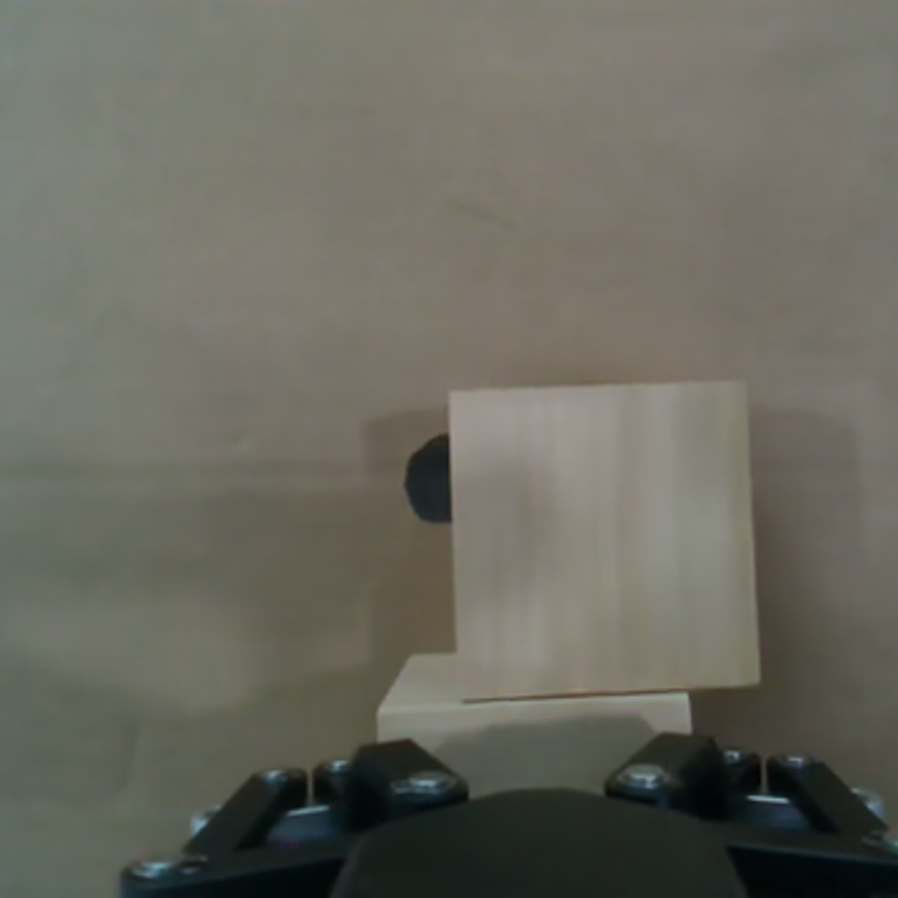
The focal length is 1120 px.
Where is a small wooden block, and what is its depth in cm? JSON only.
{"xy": [602, 470], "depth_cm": 22.1}
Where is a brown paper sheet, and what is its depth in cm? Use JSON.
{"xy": [280, 215], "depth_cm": 27.8}
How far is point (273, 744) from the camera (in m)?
0.28
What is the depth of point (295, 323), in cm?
27.8
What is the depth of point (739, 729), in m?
0.28
